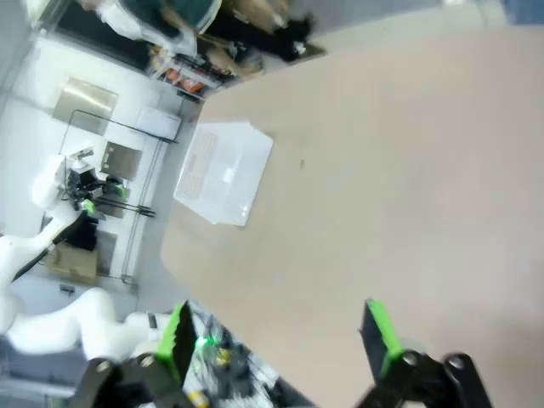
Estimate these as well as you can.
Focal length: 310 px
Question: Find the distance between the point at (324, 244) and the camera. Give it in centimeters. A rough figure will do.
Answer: Roughly 46 cm from the viewpoint.

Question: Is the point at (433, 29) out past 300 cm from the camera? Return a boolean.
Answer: false

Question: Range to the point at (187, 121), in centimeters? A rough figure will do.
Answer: 350 cm or so.

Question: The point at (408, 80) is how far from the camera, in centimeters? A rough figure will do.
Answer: The point at (408, 80) sits about 41 cm away.

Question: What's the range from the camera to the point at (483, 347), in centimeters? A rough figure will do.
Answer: I'd estimate 25 cm.

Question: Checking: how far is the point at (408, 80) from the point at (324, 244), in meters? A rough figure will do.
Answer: Roughly 0.29 m in a straight line.

